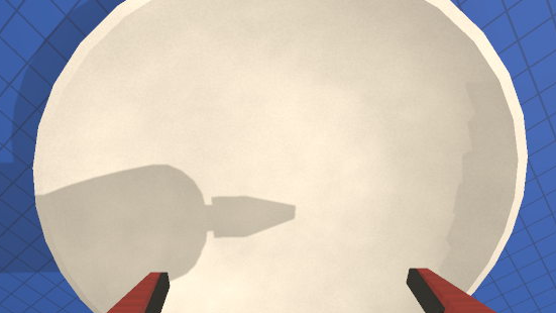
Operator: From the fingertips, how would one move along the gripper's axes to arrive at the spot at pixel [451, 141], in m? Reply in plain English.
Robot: The arm brings its fingertips to the spot at pixel [451, 141] by translating the gripper 0.06 m to the right, 0.04 m up and 0.03 m forward.
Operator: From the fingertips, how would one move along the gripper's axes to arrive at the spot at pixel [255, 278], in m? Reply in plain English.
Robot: The arm brings its fingertips to the spot at pixel [255, 278] by translating the gripper 0.01 m to the left, 0.04 m down and 0.05 m forward.
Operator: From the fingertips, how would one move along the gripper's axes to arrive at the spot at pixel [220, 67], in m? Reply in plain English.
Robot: The arm brings its fingertips to the spot at pixel [220, 67] by translating the gripper 0.02 m to the left, 0.07 m up and 0.04 m forward.
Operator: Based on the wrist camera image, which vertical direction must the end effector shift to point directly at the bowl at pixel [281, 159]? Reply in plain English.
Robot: To be aimed dead at the bowl, I should move in my camera view up.
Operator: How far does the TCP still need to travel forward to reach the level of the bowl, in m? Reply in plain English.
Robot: The remaining forward travel before the fingers are even with the bowl is 0.05 m.
